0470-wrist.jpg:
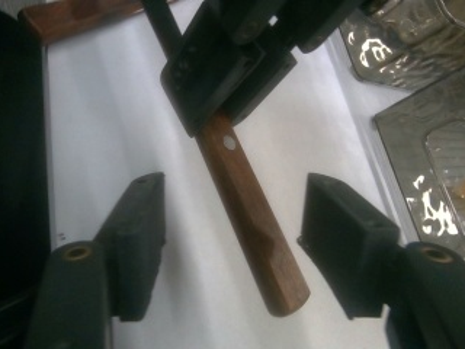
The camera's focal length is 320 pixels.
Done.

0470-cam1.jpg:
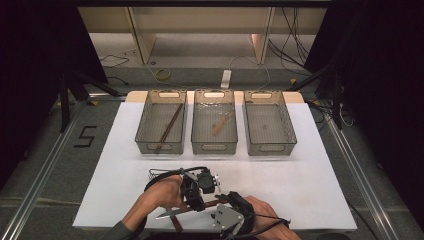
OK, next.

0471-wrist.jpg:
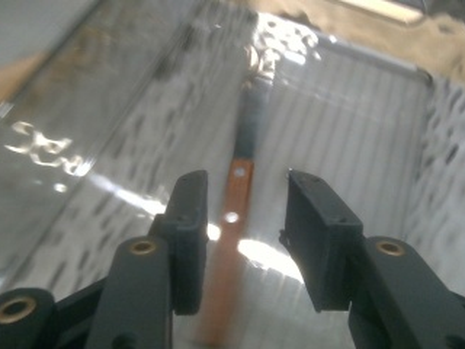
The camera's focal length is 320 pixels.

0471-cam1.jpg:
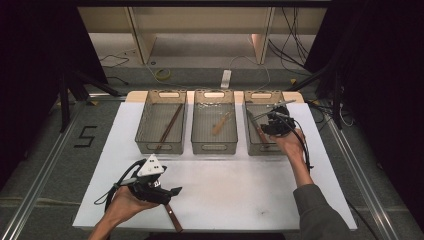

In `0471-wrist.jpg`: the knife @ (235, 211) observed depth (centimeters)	19
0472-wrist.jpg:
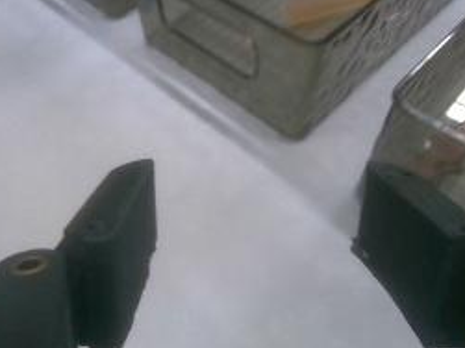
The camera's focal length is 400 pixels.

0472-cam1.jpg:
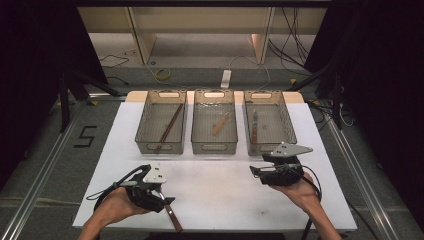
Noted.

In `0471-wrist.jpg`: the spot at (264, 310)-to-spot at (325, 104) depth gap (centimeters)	6
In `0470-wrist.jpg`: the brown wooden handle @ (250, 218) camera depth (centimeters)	11
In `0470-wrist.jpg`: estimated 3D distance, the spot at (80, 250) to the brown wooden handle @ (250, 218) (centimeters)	6
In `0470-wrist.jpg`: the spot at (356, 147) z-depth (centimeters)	25
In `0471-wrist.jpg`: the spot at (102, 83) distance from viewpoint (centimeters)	17
